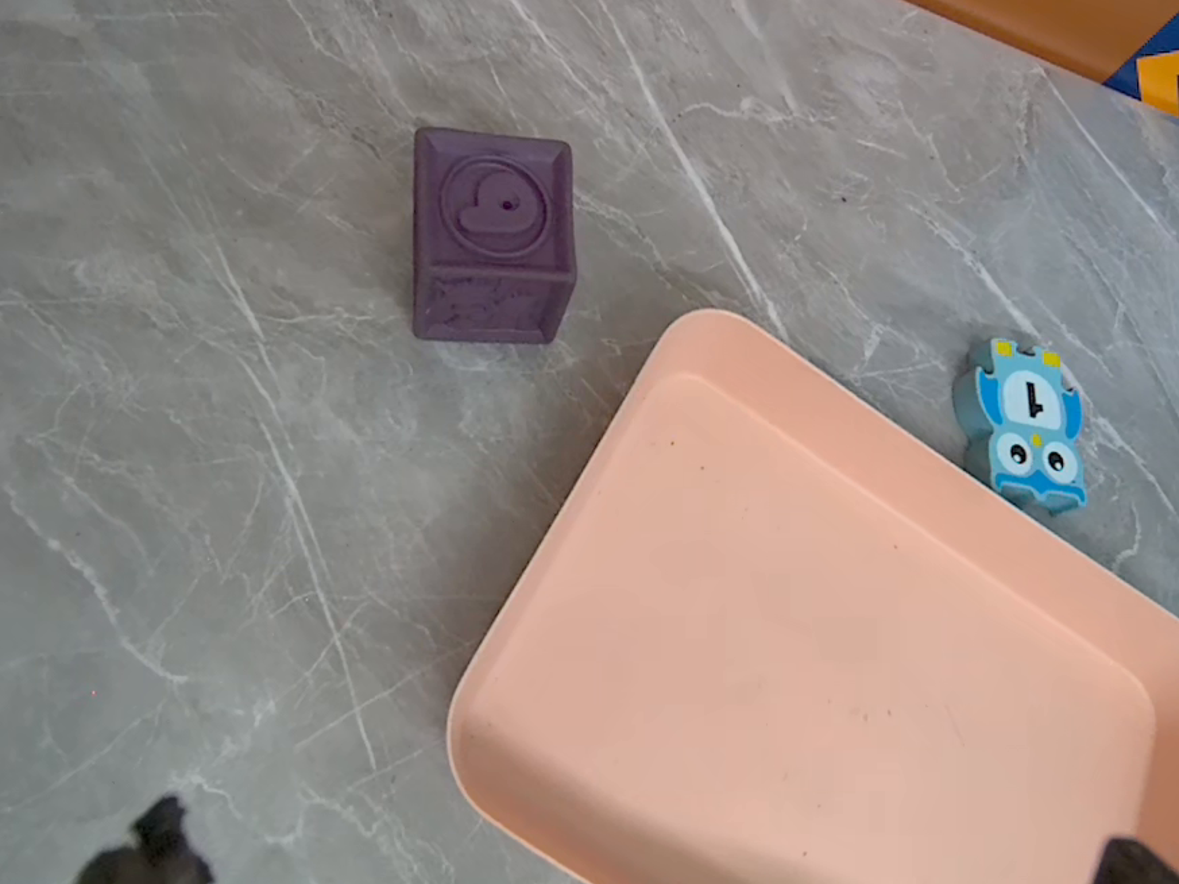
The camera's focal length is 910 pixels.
To reach the purple cube at (489,185), does the small blue cartoon toy need to go left or right, judging by the image?
Answer: left
quick one: in the image, would the pink tray at (822,709) go down or up to get to the small blue cartoon toy?
Answer: up
To bring the pink tray at (822,709) to the small blue cartoon toy, is the motion to the right or to the left in the image?
Answer: right
From the small blue cartoon toy, which vertical direction in the image leads to the purple cube at (489,185)? Say up or down.
Answer: up
Is the width of the purple cube at (489,185) larger than 0.03 meters? Return a boolean.
Answer: true
